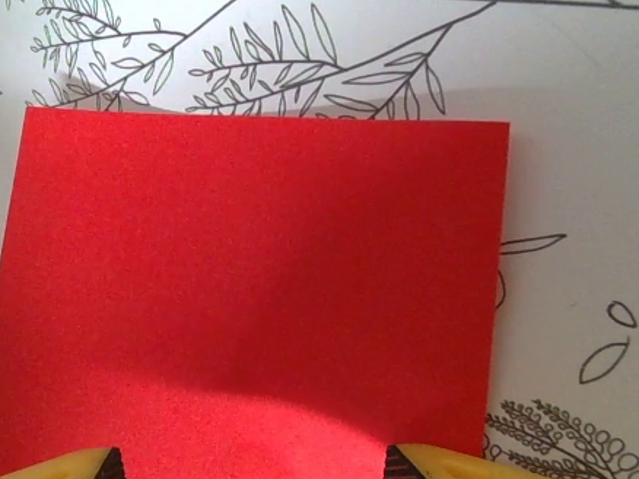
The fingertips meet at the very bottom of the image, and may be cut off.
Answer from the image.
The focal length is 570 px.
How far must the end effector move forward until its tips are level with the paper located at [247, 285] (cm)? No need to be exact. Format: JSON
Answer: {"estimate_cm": 2}
